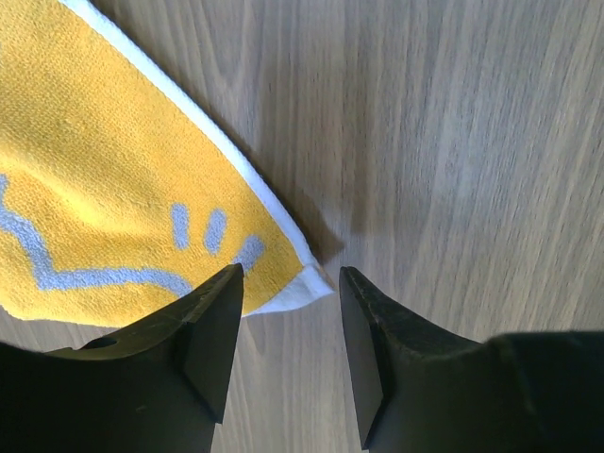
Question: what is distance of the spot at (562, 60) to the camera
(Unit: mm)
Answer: 124 millimetres

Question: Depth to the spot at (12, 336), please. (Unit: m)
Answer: 0.237 metres

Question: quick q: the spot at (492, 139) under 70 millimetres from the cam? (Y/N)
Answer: N

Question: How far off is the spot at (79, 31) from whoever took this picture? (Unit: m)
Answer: 0.137 metres

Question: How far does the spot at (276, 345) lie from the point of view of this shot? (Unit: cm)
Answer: 20.6 centimetres

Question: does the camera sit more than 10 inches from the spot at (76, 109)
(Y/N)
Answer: N

